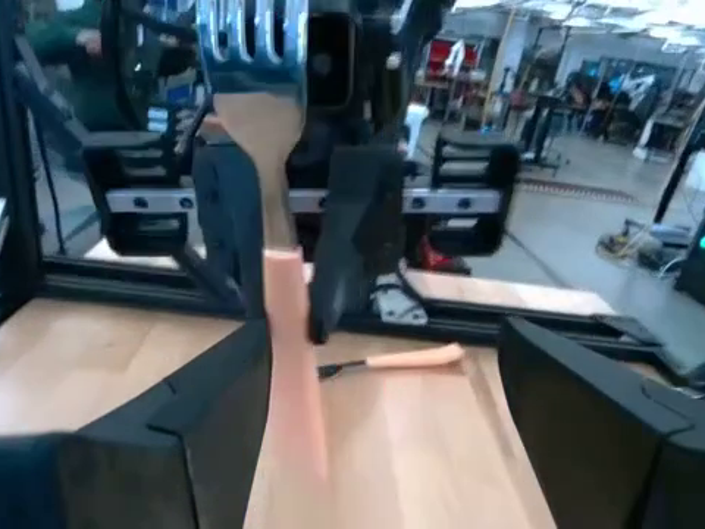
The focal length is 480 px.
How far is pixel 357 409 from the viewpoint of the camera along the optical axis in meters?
0.422

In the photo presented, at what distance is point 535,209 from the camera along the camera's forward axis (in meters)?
4.488

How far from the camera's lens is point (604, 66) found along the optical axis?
4748 millimetres

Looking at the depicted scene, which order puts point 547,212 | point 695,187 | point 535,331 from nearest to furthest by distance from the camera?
point 535,331 → point 695,187 → point 547,212

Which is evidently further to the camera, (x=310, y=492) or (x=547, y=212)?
(x=547, y=212)

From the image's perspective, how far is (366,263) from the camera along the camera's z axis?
0.165m

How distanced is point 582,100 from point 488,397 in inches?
206.00

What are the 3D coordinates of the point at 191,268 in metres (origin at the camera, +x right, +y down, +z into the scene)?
(-0.170, 0.004, 0.497)

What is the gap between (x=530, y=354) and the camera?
9.1cm

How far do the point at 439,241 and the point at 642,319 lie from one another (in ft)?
9.939

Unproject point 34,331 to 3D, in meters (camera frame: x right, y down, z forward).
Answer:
(-0.310, 0.065, 0.451)

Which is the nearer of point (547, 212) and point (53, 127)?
point (53, 127)

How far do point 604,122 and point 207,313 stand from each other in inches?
211.48

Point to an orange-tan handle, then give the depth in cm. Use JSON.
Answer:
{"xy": [282, 318], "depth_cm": 14.8}

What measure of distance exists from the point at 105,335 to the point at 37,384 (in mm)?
82

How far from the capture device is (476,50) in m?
4.659

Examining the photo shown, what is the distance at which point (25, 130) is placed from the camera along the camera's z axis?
0.445 m

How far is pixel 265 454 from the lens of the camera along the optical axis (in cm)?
35.9
